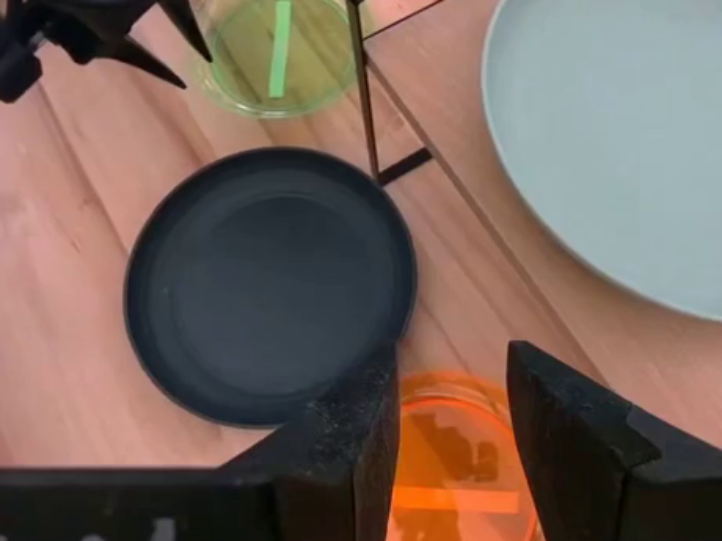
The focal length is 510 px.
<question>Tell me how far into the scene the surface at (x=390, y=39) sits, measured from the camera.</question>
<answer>251 millimetres</answer>
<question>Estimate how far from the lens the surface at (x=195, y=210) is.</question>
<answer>385 millimetres</answer>
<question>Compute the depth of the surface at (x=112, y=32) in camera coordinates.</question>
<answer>291 millimetres</answer>
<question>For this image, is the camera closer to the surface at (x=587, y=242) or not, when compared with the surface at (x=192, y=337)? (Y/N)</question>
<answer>Y</answer>
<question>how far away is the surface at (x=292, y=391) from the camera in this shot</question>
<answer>343 millimetres</answer>
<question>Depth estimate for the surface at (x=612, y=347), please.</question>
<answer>195 millimetres</answer>
